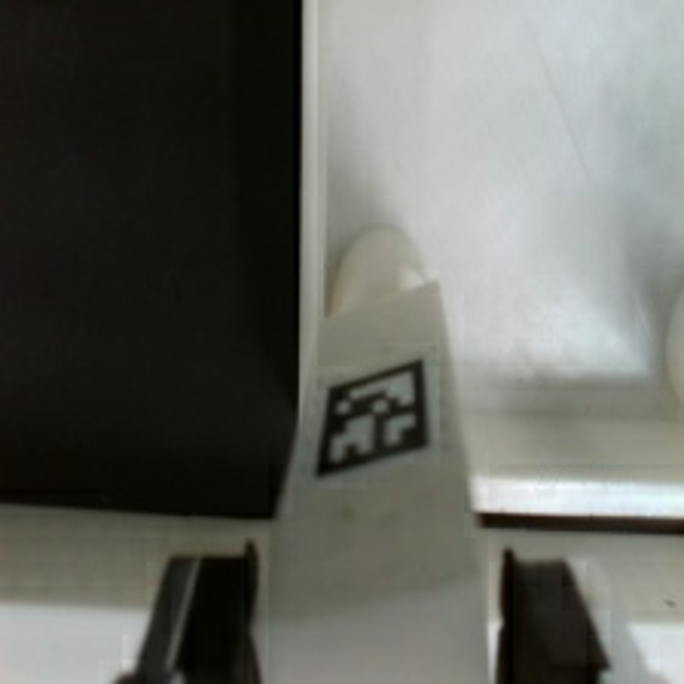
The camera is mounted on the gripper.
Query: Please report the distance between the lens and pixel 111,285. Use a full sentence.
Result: The distance from the camera to pixel 111,285 comes out to 6.1 inches.
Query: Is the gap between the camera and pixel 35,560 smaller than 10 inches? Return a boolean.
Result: True
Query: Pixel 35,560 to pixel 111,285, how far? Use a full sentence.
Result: The segment joining pixel 35,560 and pixel 111,285 has a length of 2.1 inches.
